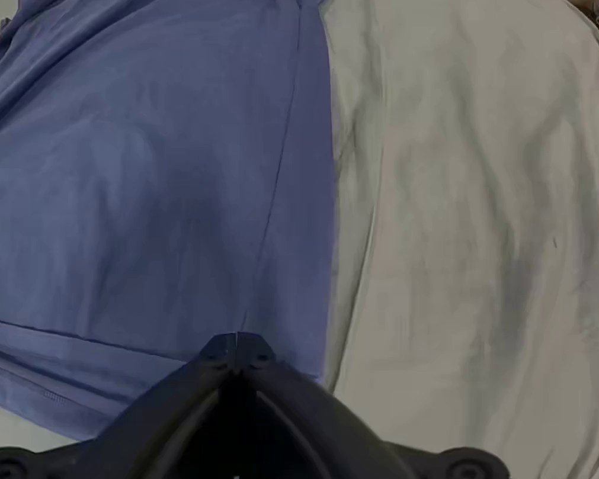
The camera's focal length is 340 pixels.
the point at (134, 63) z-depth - 0.246 m
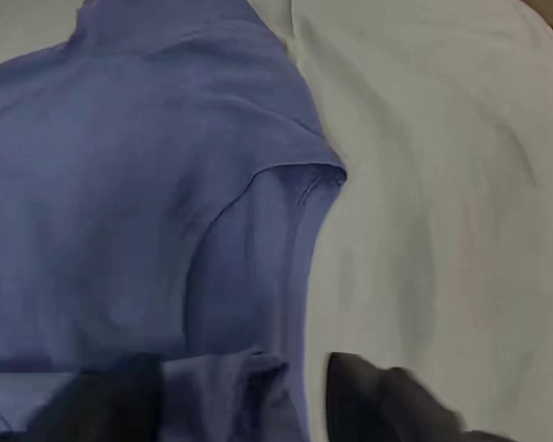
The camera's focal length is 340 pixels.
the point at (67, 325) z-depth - 0.150 m
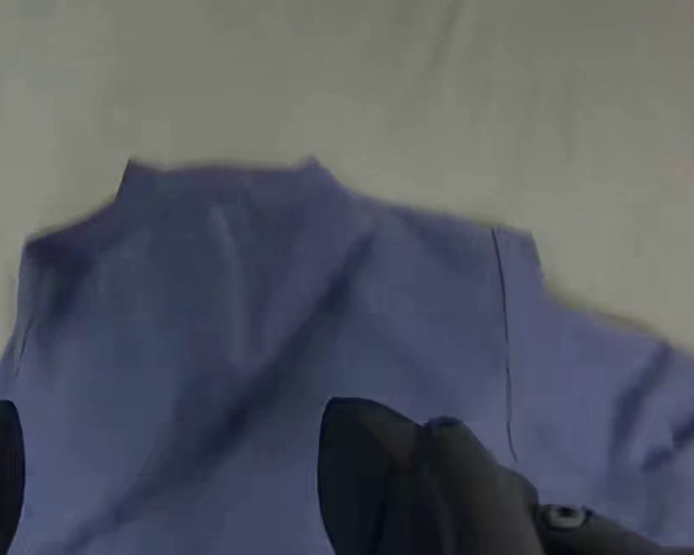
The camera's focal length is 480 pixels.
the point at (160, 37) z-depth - 0.227 m
